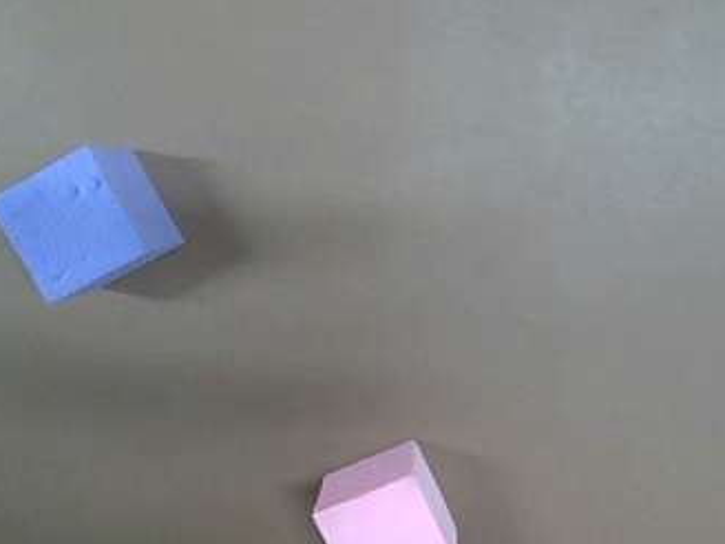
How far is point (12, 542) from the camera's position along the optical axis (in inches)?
21.29

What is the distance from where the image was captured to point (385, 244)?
0.487 m

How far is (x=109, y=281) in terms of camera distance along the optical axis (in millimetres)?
509

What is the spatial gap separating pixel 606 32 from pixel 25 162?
1.077 ft

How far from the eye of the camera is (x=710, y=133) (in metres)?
0.458

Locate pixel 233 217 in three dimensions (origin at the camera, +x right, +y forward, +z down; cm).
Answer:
(-7.1, 49.6, -2.9)

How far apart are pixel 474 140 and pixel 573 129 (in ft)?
0.179

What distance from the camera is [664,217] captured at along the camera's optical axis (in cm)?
46.6

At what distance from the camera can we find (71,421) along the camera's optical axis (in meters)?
0.525

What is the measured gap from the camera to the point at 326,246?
49.2 cm

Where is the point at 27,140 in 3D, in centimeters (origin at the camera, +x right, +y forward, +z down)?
(-18.4, 50.4, -7.2)

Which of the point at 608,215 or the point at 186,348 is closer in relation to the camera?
the point at 608,215

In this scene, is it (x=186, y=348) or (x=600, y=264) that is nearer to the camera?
(x=600, y=264)

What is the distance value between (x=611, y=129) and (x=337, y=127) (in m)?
0.150

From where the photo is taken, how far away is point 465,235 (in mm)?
481

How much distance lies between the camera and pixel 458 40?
0.468 metres

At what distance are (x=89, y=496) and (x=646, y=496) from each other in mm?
338

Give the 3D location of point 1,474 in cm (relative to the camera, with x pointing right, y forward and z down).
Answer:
(-21.9, 53.5, 12.4)

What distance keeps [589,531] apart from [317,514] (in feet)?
0.556

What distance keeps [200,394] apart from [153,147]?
0.143 meters
